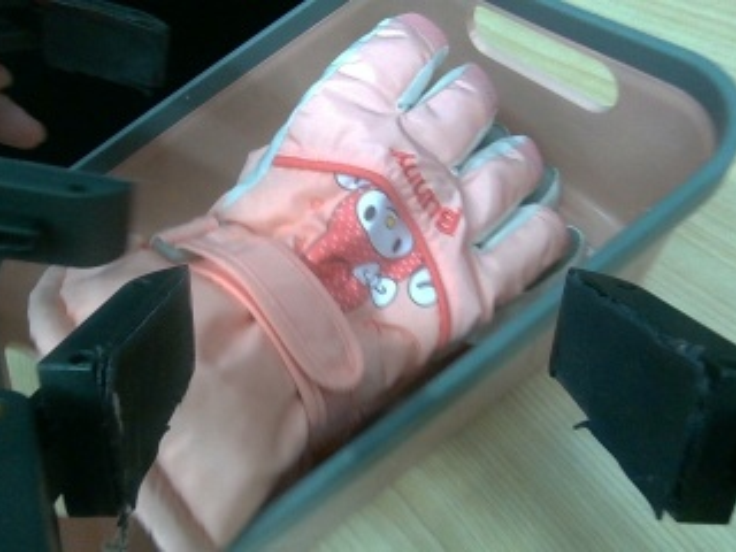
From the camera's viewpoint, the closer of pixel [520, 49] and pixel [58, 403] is pixel [58, 403].
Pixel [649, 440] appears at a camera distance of 7.7 cm.
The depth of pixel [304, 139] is 16.3 cm.
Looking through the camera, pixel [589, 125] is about 21.8 cm away.
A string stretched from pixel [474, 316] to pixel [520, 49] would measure 14.9 cm.
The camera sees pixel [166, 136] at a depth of 24.1 cm.
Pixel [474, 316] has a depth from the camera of 16.9 cm.
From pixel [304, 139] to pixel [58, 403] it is 12.0 cm.
